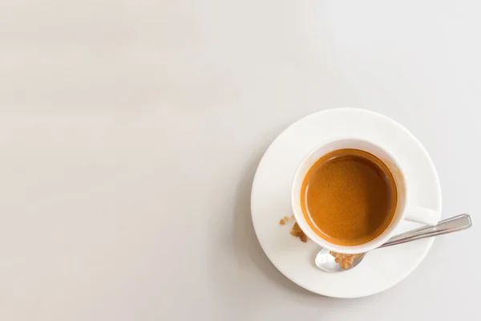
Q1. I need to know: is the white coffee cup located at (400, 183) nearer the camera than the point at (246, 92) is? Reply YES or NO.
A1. YES

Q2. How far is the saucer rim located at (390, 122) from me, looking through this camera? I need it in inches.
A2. 20 in

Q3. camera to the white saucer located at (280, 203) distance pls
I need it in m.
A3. 0.53 m

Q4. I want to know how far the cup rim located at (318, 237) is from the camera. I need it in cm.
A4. 48 cm

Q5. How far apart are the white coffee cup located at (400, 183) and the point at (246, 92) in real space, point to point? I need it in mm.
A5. 160 mm

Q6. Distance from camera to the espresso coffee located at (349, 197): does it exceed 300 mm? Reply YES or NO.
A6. YES

